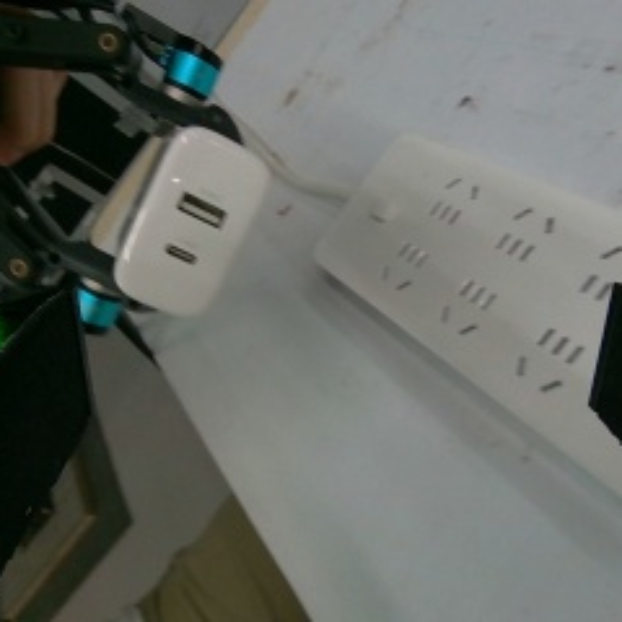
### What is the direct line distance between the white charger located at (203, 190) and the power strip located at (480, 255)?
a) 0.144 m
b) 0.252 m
a)

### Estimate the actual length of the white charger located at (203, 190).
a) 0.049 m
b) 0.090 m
a)

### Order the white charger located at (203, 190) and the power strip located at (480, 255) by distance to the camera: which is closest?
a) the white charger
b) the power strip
a)

